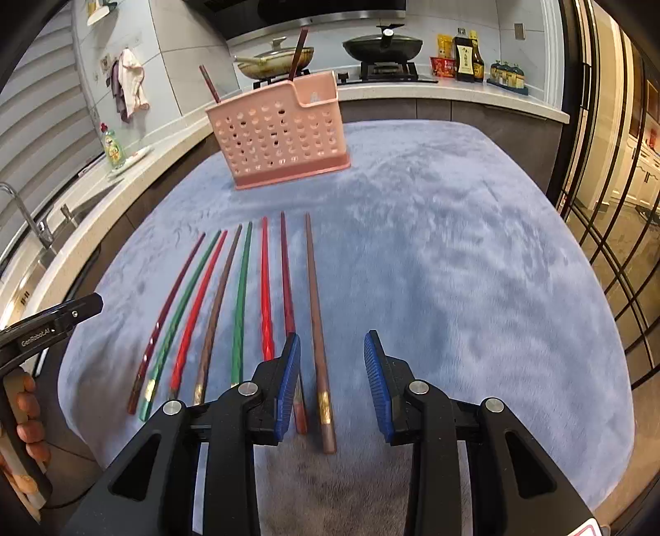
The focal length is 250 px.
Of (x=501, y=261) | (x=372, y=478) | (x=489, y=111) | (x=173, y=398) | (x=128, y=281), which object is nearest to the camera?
(x=372, y=478)

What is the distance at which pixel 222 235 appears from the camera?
297 millimetres

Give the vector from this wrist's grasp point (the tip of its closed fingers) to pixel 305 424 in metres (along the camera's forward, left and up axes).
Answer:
(0.013, 0.018, -0.057)

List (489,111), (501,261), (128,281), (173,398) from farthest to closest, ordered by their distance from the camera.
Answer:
(489,111), (128,281), (501,261), (173,398)

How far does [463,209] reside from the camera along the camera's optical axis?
0.811 feet

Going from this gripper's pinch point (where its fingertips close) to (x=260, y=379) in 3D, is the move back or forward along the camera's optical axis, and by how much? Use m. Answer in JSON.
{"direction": "back", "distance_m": 0.044}

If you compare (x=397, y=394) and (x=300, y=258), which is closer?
(x=397, y=394)

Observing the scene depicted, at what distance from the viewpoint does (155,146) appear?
687 mm

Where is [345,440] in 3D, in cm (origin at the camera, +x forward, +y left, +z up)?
(13.2, -0.9, -9.8)

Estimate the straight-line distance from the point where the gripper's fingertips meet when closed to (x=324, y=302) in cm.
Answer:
7.6

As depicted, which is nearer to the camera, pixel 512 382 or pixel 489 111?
pixel 512 382

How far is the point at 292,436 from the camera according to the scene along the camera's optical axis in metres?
0.138

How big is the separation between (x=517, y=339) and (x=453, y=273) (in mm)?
76

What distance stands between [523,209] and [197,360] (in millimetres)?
377

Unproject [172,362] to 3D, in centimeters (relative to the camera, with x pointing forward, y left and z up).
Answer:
(18.9, 14.4, -7.7)

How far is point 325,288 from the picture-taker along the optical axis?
212 millimetres

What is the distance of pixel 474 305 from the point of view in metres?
0.172

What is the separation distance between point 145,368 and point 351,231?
0.248m

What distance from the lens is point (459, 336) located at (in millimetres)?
159

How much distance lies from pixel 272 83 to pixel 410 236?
3.436ft

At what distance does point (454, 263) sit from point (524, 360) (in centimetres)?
10.1

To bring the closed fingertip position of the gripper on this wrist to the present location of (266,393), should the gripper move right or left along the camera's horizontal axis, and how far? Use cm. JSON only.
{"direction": "left", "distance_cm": 2.3}

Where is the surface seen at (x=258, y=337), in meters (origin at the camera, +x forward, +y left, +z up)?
(0.192, 0.057, -0.048)

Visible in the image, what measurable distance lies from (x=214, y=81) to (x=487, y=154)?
1186mm

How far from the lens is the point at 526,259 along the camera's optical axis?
0.619 ft

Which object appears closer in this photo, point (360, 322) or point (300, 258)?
point (360, 322)

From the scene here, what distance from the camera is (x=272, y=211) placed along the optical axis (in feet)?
1.011
